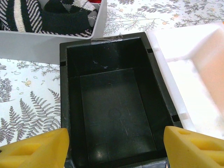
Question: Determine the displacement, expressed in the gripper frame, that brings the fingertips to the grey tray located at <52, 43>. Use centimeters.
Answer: 9.1 left, then 3.9 up, then 13.6 forward

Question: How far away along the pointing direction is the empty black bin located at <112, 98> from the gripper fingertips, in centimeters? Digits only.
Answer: 12.5

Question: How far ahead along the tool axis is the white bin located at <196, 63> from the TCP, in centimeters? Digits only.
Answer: 17.9

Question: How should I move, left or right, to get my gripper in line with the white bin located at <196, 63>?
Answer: right

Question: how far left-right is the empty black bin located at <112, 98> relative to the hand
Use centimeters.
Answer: 0.4 left

